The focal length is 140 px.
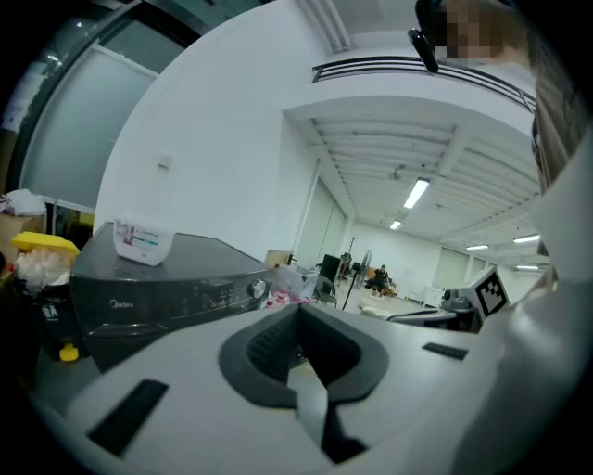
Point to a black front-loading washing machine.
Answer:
(167,288)

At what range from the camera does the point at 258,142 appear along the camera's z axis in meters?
1.210

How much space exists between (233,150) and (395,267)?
18.767 ft

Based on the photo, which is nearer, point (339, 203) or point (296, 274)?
point (296, 274)

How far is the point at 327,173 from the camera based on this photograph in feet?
8.714

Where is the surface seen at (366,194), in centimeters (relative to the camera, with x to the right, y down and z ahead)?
(181.0, -109.8, 334.6)

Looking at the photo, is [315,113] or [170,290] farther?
[315,113]

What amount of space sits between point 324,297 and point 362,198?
2933 millimetres

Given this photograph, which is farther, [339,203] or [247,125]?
[339,203]

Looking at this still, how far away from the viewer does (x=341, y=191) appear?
136.37 inches

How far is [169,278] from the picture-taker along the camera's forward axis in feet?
0.729

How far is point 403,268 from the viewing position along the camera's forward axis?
435.3 centimetres

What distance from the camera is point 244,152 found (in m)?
1.132

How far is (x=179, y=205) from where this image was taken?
0.834 m

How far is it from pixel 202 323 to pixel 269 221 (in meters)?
1.450

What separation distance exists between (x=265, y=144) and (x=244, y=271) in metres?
1.394

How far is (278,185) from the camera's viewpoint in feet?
5.370

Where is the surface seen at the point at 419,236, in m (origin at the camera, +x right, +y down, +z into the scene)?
(4.589, -0.010, 4.267)
